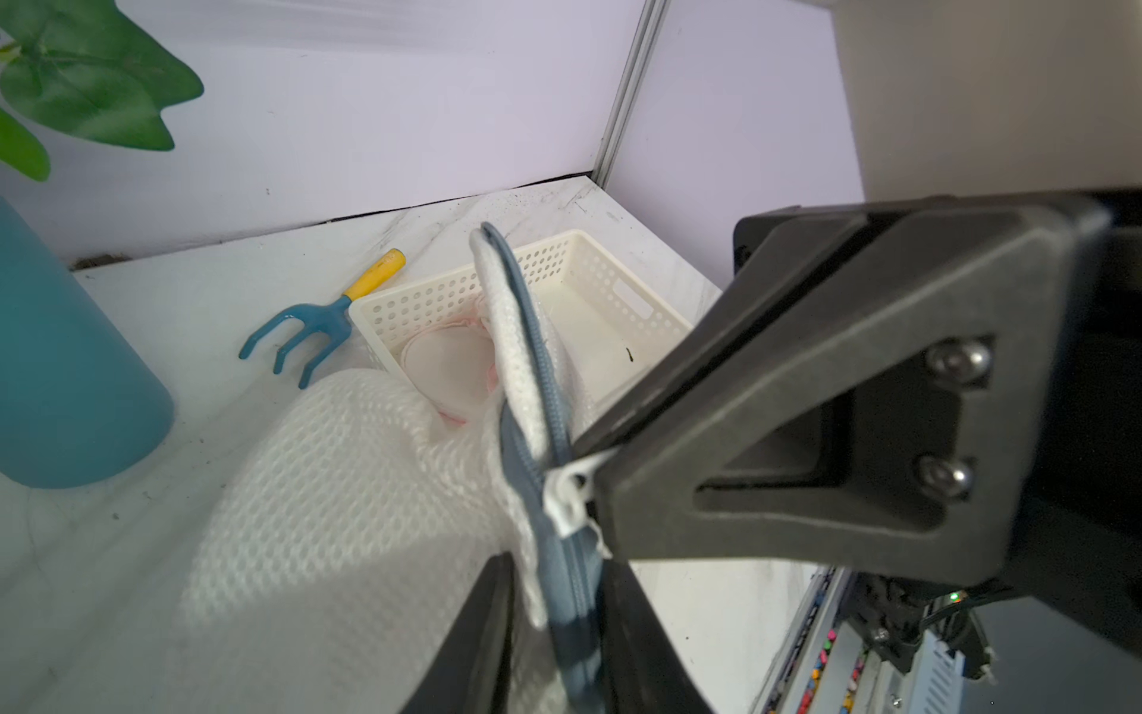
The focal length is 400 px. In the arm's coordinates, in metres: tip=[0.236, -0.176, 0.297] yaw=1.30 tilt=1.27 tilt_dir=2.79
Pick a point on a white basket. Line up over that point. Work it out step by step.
White basket: pixel (444, 296)
Going straight down, the gripper lands at: (562, 578)
Offset right in the image ≈ -0.085 m
Offset up in the image ≈ 0.342 m
Image right, in the arm's axes = (cos(yaw), sin(yaw)) = (cos(1.30), sin(1.30)) = (0.267, 0.964)
Image up, in the arm's axes = (-sin(yaw), cos(yaw)) = (-0.964, 0.267)
Move = offset right × image right + offset up × image up = -0.085 × (0.267, 0.964) + 0.342 × (-0.964, 0.267) = (-0.352, 0.009) m
Target = tip + move = (0.236, -0.176) + (-0.352, 0.009) = (-0.116, -0.167) m
Length of the move = √((-0.352)² + 0.009²) = 0.352 m
Lined up before the move (within 0.02 m)? 0.352 ≥ 0.02, so no
